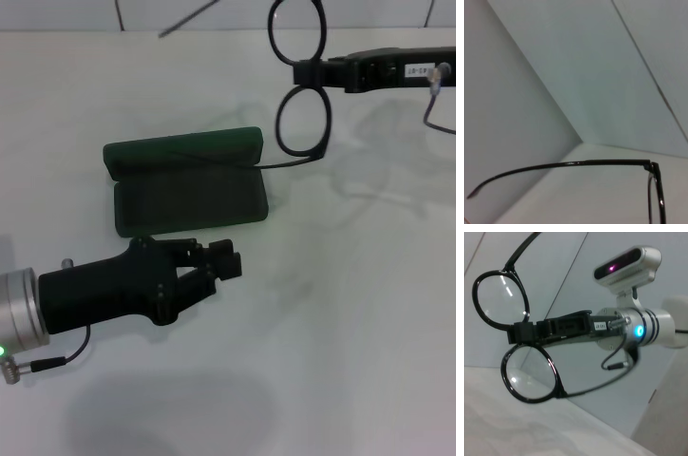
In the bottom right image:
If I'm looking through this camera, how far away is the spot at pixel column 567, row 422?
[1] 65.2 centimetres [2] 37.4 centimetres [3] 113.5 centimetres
[1]
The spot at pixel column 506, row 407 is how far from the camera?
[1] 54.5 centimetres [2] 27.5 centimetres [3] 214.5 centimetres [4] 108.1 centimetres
[1]
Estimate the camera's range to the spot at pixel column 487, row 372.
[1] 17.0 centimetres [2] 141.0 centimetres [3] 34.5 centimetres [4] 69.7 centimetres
[4]
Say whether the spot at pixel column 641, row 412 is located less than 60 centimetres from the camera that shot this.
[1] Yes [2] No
[2]
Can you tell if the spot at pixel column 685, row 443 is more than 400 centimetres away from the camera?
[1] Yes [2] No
[2]
